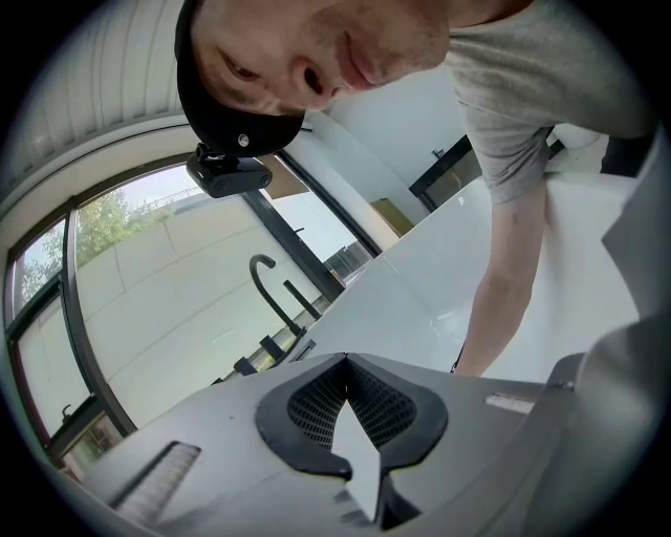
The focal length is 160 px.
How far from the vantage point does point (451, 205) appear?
48.3 centimetres

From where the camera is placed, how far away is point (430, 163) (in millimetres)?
1625

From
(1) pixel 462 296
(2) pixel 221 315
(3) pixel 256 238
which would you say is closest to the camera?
(1) pixel 462 296

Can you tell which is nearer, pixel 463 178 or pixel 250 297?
pixel 250 297

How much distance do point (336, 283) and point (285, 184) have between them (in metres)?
1.25

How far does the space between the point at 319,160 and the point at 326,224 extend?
88.2cm

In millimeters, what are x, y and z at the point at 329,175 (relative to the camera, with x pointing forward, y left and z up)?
(1774, 106, 1171)

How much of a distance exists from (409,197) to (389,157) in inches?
24.41

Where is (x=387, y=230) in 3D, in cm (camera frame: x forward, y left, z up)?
(177.2, -57.2, 47.4)

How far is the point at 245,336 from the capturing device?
2.815 ft

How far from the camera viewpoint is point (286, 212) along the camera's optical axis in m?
1.44

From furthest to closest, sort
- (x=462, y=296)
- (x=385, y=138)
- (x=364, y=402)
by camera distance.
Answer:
(x=385, y=138), (x=462, y=296), (x=364, y=402)

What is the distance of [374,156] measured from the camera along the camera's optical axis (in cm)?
182.0

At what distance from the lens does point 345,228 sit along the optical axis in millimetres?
1840

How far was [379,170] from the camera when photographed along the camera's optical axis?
1871mm

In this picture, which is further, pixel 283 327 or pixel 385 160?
pixel 385 160

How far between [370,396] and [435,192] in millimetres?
2245

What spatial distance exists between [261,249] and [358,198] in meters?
1.23

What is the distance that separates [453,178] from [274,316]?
7.769 ft

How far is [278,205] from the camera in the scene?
1420mm

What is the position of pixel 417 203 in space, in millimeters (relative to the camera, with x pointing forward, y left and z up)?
(1868, -1045, 880)

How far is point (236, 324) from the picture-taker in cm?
85.3

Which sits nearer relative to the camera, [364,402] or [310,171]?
[364,402]
